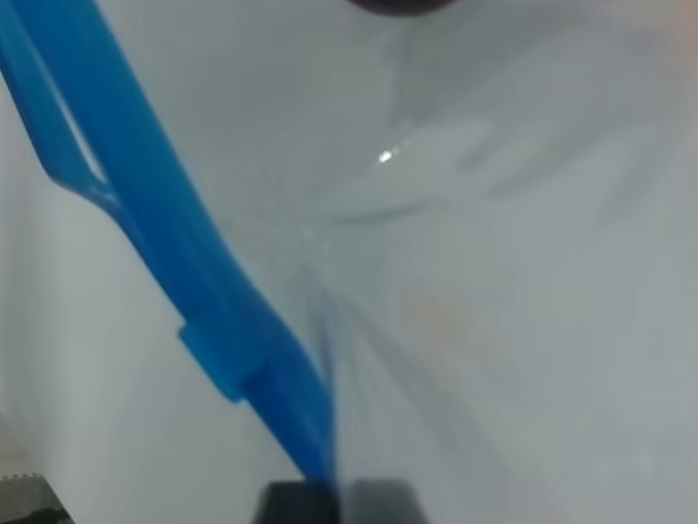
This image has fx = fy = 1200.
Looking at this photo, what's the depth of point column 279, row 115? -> 404 millimeters.
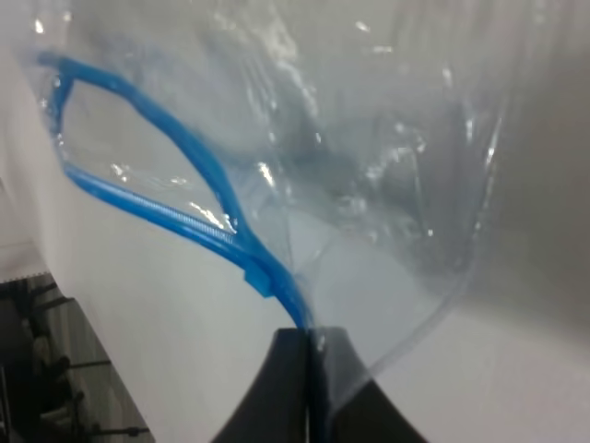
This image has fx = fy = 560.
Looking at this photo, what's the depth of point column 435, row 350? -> 140 millimeters.
